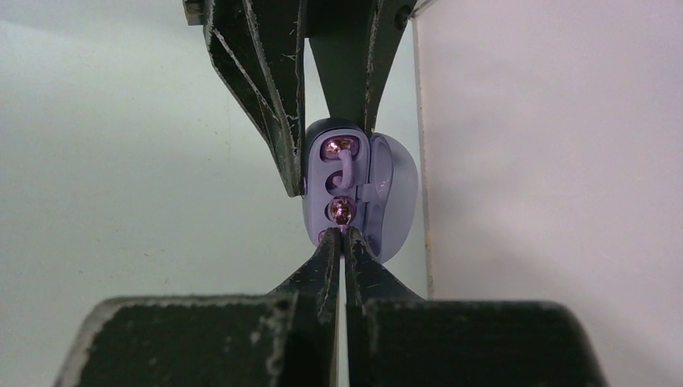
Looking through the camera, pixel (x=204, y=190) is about 45.1 centimetres away.
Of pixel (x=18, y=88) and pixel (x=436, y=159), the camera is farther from pixel (x=436, y=159).
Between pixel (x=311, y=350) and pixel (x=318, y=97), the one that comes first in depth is pixel (x=311, y=350).
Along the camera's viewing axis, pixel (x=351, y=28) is 13.3 centimetres out.
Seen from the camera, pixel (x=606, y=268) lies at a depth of 46.3 centimetres.
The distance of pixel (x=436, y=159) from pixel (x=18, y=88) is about 64.0 centimetres.
